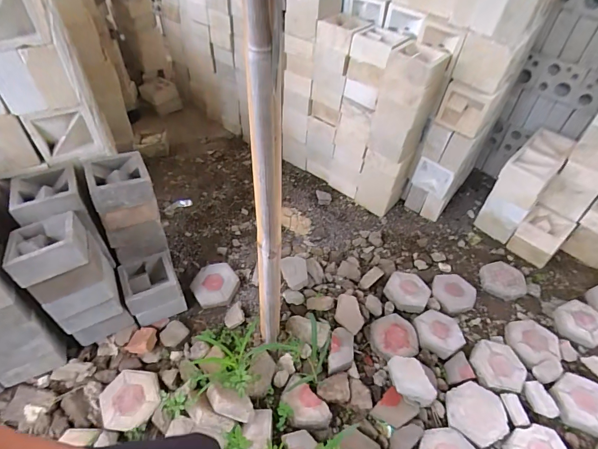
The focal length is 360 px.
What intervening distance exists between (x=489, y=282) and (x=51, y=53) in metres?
2.022

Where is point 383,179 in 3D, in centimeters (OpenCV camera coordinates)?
(46.3, -24.8, 195.4)

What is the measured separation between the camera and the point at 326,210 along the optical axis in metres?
2.113

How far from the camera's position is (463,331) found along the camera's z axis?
1623mm

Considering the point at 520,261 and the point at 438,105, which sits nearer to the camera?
the point at 438,105

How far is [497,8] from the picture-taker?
1510 millimetres

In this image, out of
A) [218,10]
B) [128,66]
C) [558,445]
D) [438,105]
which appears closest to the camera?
[558,445]

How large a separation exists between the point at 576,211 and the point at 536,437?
1194mm

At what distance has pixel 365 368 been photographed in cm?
149.6

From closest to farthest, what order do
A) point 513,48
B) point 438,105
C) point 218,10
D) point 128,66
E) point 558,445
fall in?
point 558,445, point 513,48, point 438,105, point 218,10, point 128,66

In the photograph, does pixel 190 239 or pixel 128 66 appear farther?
pixel 128 66

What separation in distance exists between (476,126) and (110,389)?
6.380 ft

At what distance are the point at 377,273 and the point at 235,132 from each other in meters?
1.464

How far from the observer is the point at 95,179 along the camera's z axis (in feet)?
4.219

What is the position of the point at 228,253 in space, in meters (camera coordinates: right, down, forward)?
(-0.359, 0.149, 1.821)

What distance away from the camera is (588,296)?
5.747ft

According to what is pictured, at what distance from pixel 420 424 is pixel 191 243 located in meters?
1.321

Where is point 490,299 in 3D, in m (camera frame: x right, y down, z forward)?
(0.967, 0.376, 1.790)

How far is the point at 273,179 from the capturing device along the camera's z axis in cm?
88.2

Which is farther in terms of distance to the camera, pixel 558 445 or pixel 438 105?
pixel 438 105

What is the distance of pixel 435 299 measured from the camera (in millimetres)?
1709

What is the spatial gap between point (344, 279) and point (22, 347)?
1.305 meters

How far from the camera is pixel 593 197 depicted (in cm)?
177.8
